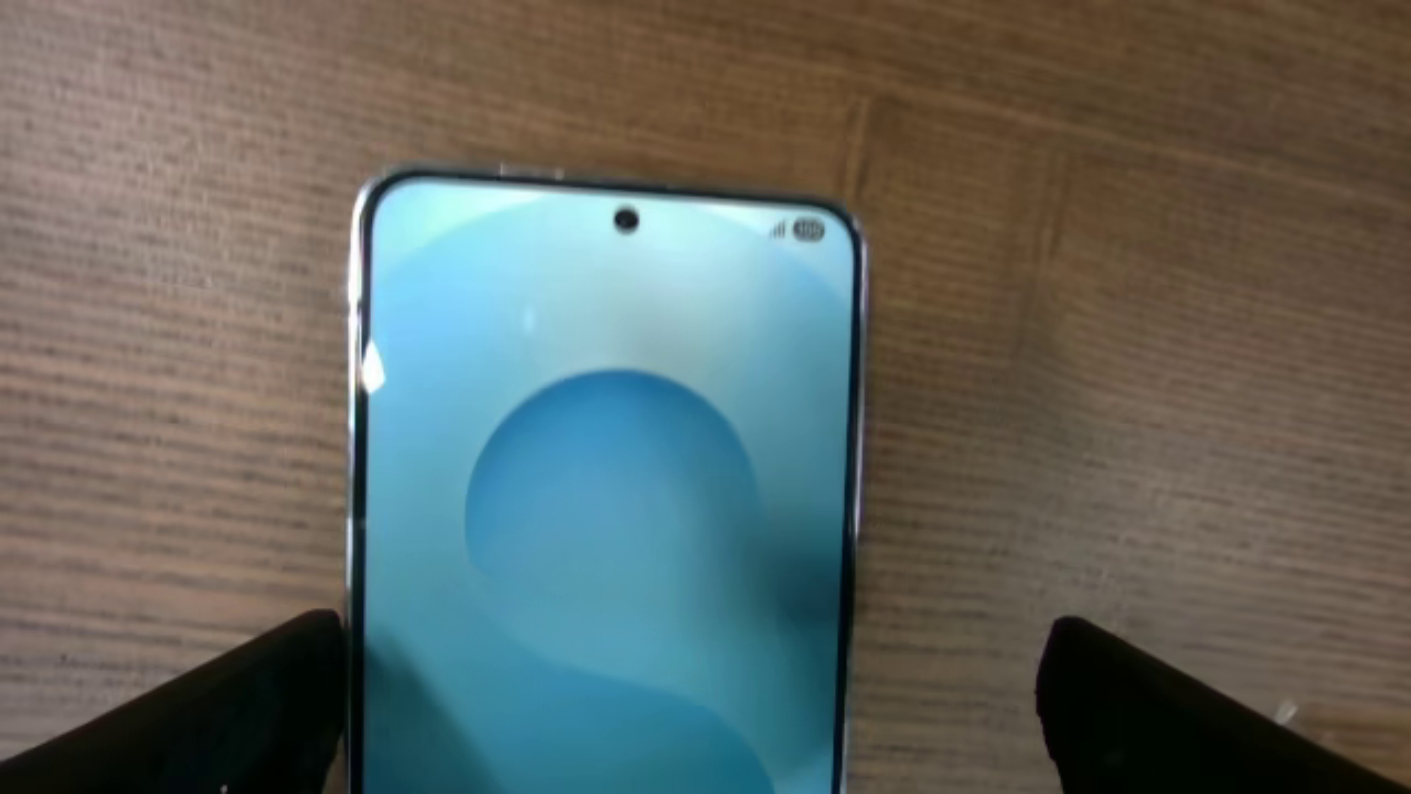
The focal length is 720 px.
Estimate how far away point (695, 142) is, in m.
0.108
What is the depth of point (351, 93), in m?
0.099
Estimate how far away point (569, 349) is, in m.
0.098
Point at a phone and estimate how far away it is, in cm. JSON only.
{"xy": [605, 327], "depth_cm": 9.9}
